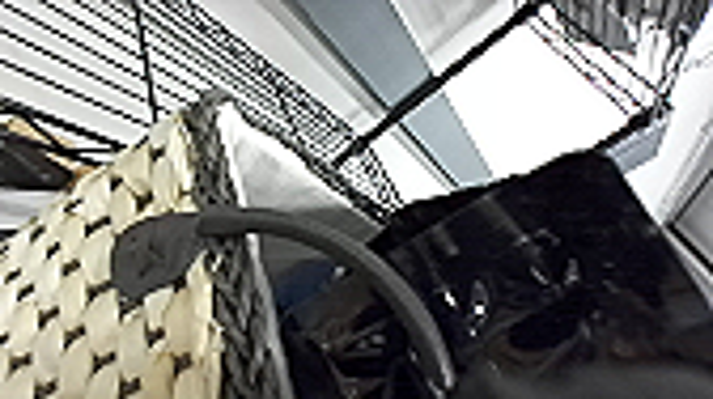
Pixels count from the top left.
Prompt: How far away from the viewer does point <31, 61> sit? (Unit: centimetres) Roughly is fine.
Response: 44 centimetres

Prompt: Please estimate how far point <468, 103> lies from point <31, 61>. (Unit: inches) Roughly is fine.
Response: 33 inches

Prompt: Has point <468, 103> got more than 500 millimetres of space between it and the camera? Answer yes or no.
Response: yes

